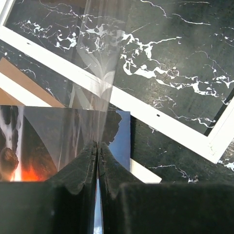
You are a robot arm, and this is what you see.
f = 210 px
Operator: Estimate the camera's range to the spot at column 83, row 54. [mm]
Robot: 347
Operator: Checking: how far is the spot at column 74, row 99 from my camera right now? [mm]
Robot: 347
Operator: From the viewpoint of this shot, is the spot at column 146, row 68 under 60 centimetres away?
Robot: yes
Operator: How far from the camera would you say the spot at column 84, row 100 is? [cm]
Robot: 34.3
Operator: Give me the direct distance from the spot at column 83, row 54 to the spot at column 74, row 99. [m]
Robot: 0.076
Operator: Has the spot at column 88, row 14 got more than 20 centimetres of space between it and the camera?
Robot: yes
